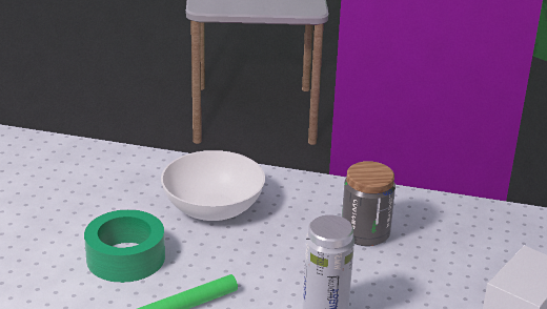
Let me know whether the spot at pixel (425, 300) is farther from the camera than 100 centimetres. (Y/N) Y
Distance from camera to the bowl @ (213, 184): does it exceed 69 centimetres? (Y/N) Y
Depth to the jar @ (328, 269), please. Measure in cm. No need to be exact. about 128 centimetres
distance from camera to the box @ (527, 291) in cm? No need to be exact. about 131 centimetres
